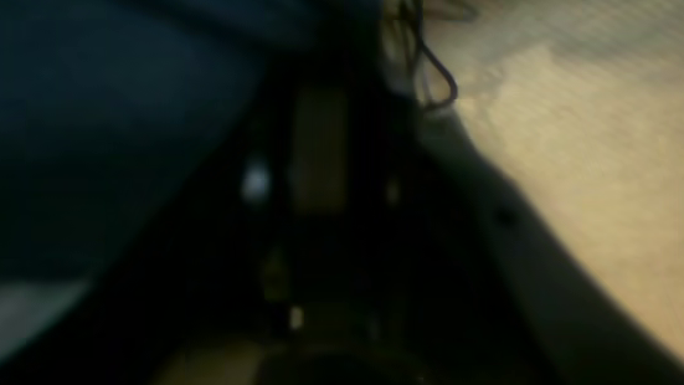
Can you tell how far pixel (625, 261) is from the camera?
=> 90.5 cm
Between pixel (268, 24) and pixel (592, 76), how much farther out is the latter?
=> 70.6 cm
Which is closest to the camera between pixel (669, 18) and pixel (591, 224)?
=> pixel (669, 18)
How far into the scene is pixel (522, 116), counting from the camera?
=> 85.8 cm
Give me the depth of pixel (548, 93).
=> 83.7 cm
